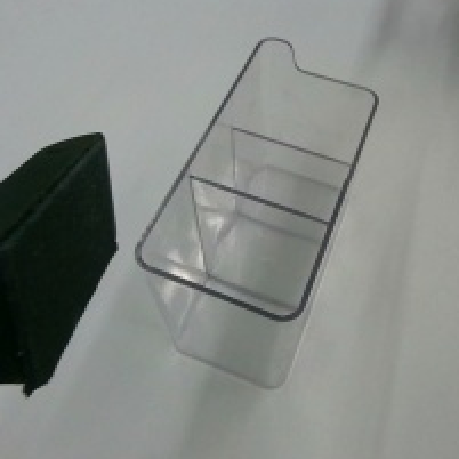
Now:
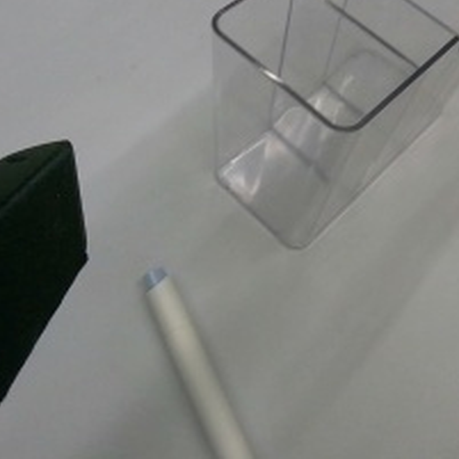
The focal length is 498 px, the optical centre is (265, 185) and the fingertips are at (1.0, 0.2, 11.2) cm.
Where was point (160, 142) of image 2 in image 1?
[111, 334]
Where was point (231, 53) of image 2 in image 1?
[161, 280]
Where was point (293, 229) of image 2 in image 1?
[268, 370]
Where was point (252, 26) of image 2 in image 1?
[167, 235]
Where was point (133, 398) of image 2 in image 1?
out of view
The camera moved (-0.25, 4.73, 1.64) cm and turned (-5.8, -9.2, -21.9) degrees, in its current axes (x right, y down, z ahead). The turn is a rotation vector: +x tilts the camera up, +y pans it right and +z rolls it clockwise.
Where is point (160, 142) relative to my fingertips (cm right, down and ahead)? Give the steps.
In image 1: (111, 334)
Lens distortion: small
With the camera's turn undone = (111, 334) rotated by (5.8, 9.2, 21.9) degrees = (163, 228)
Parallax in y = 228 − 142 = 86 px
Pixels from centre = 228 − 185 = 43 px
Depth = (focal length × move down − pixels from centre × move ahead) ÷ parallax = (498 × 4.73 − 43 × 1.64) ÷ 86 = (2355.54 − 70.52) ÷ 86 = 2285.02 ÷ 86 = 26.6 cm
Right of the camera = (x − centre x) × depth ÷ focal length = (160 − 265) × 26.6 ÷ 498 = -5.6 cm
Down from the camera = (y − centre y) × depth ÷ focal length = (142 − 185) × 26.6 ÷ 498 = -2.3 cm
From the fingertips = (right, down, depth) − fingertips = (-5.6, -2.3, 26.6) − (1.0, 0.2, 11.2) = (-6.6, -2.5, 15.4) cm
Would the fingertips close on that exact spot? no
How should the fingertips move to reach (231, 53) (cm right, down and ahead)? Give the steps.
In image 1: (161, 280)
Lens distortion: small
With the camera's turn undone = (161, 280) rotated by (5.8, 9.2, 21.9) degrees = (224, 199)
Parallax in y = 199 − 53 = 146 px
Pixels from centre = 199 − 185 = 14 px
Depth = (focal length × move down − pixels from centre × move ahead) ÷ parallax = (498 × 4.73 − 14 × 1.64) ÷ 146 = (2355.54 − 22.96) ÷ 146 = 2332.58 ÷ 146 = 16.0 cm
Right of the camera = (x − centre x) × depth ÷ focal length = (231 − 265) × 16.0 ÷ 498 = -1.1 cm
Down from the camera = (y − centre y) × depth ÷ focal length = (53 − 185) × 16.0 ÷ 498 = -4.2 cm
From the fingertips = (right, down, depth) − fingertips = (-1.1, -4.2, 16.0) − (1.0, 0.2, 11.2) = (-2.1, -4.4, 4.8) cm
Would the fingertips close on that exact spot? no
